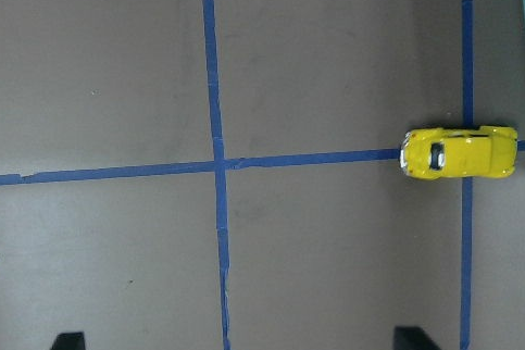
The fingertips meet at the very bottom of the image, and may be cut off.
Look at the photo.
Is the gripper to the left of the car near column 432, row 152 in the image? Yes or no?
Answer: yes
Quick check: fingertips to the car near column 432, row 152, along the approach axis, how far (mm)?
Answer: 293
